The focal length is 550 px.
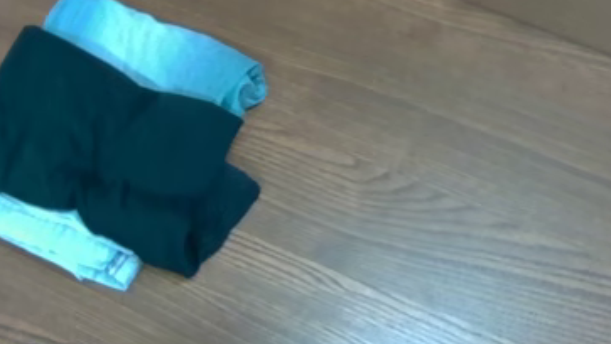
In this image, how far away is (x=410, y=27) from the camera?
661mm

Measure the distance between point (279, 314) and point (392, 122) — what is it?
9.60 inches

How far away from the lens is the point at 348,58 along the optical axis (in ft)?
2.104

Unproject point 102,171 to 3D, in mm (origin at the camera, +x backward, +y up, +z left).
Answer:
(-528, 1, 194)

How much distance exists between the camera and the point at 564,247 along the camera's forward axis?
567mm

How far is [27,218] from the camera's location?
51.5 centimetres

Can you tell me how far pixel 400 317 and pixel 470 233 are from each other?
0.383 feet

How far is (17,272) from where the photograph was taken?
0.537 m

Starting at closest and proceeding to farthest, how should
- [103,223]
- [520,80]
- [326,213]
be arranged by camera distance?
[103,223], [326,213], [520,80]

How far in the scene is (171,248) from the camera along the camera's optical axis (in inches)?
20.62

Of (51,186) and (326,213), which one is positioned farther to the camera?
(326,213)

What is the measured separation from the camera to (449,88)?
632 mm

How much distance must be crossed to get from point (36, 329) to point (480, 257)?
1.446 feet

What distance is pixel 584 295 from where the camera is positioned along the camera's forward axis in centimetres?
54.9

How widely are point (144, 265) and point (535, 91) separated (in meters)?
0.476

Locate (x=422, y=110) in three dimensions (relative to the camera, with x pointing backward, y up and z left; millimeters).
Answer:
(-620, 70, -133)

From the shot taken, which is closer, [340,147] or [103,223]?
[103,223]
